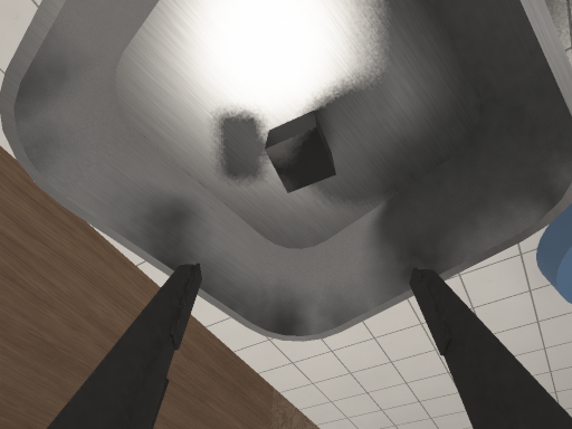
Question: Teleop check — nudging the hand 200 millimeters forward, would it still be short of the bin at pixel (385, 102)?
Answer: nope

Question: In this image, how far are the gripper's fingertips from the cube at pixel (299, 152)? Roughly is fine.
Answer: approx. 77 millimeters

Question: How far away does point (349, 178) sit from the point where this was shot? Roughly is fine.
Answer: approx. 216 millimeters

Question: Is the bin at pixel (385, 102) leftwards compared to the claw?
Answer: nope

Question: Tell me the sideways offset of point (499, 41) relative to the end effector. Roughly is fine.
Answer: 74 millimeters to the right

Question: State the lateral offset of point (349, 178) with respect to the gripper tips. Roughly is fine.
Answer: 34 millimeters to the right

